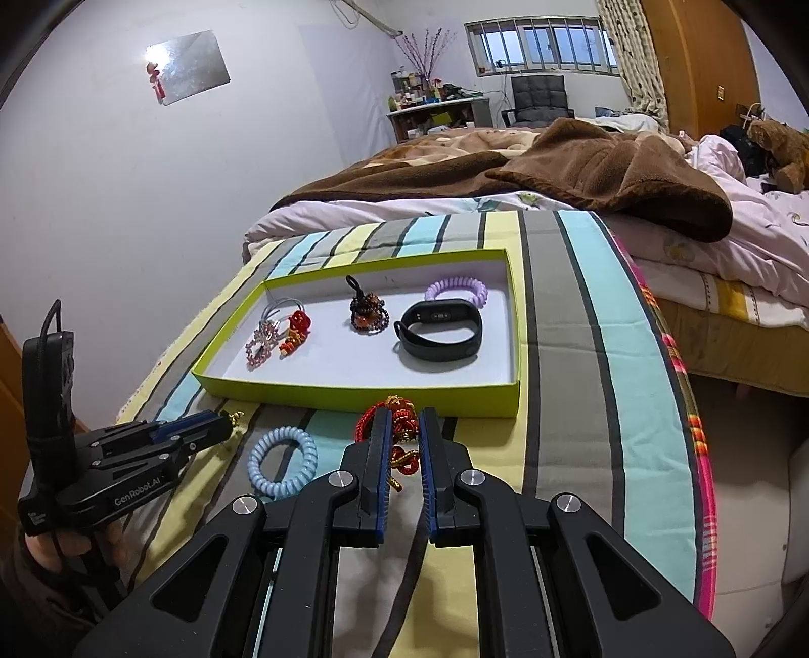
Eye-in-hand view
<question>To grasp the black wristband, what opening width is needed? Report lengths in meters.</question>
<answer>Approximately 0.068 m.</answer>
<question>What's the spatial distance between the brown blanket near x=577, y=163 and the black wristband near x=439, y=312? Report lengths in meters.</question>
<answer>They're about 0.542 m apart.</answer>
